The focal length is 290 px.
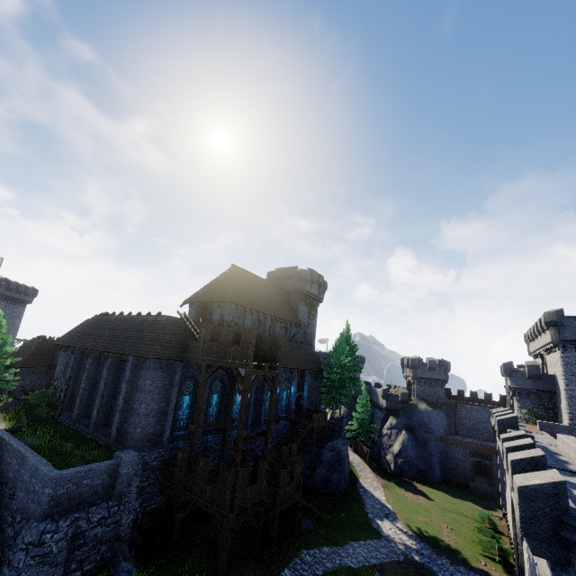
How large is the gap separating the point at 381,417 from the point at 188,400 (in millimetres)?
44708

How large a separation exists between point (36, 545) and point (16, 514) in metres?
3.11

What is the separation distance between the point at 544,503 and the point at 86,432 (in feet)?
85.5

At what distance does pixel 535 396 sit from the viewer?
37125mm

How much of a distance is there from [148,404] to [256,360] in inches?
305

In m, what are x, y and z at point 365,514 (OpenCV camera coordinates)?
(8.16, 23.73, 30.19)

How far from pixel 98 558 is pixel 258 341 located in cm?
1427

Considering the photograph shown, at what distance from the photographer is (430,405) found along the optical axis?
47.5 m

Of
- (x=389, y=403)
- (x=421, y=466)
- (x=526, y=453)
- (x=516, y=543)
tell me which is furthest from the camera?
(x=389, y=403)

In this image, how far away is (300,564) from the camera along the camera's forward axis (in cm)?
1834

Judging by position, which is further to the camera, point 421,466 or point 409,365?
point 409,365

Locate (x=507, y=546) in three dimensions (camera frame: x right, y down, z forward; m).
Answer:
(20.26, 23.92, 26.62)

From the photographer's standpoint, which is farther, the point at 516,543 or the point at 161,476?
the point at 516,543

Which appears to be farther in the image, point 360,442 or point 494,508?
point 360,442

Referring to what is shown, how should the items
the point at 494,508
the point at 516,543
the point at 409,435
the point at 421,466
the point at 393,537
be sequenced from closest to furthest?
the point at 516,543, the point at 393,537, the point at 494,508, the point at 421,466, the point at 409,435

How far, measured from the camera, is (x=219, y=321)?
2997 centimetres

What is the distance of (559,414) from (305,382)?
31.0 m

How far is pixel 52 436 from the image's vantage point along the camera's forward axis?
68.5ft

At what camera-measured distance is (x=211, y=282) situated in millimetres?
34344

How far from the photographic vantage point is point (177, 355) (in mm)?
21156

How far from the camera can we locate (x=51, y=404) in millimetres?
26016

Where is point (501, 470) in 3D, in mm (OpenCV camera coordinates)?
(24910, 21239, 33562)

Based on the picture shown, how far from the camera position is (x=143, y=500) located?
58.3 ft
